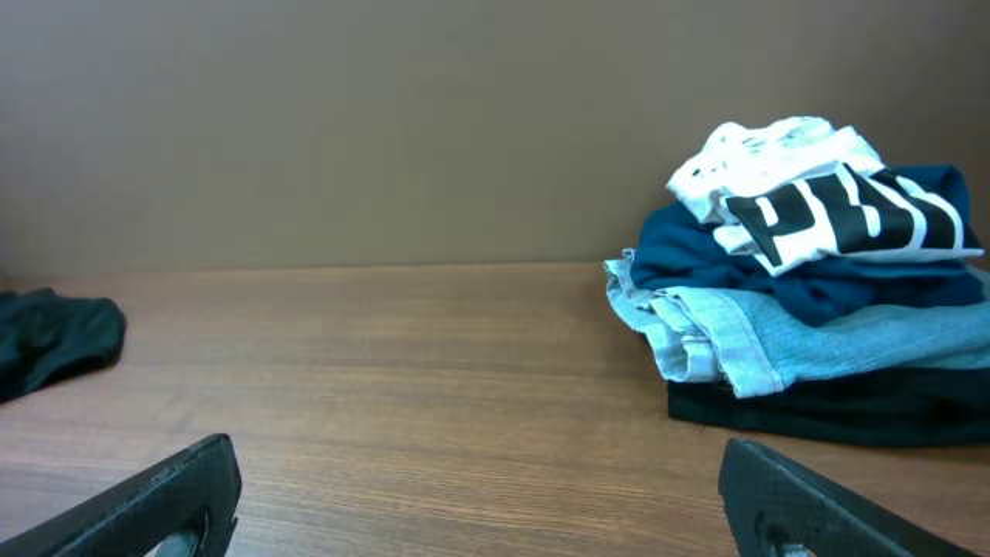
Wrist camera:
### The gripper needs to line up with the blue garment at (x=837, y=285); what side-to-side move does that take in m?
right by 0.238 meters

### remaining end effector advance to the blue garment at (x=837, y=285) in m?
roughly 0.240 meters

